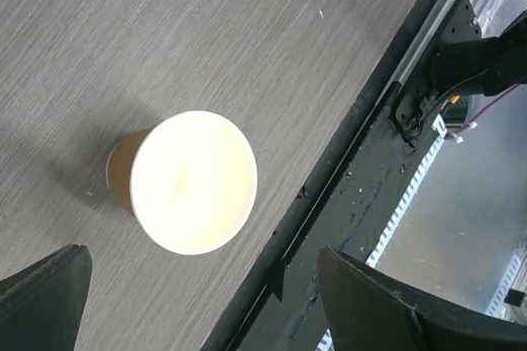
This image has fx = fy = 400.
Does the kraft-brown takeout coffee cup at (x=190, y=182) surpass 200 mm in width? Nope
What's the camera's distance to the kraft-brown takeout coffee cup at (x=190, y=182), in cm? 32.3
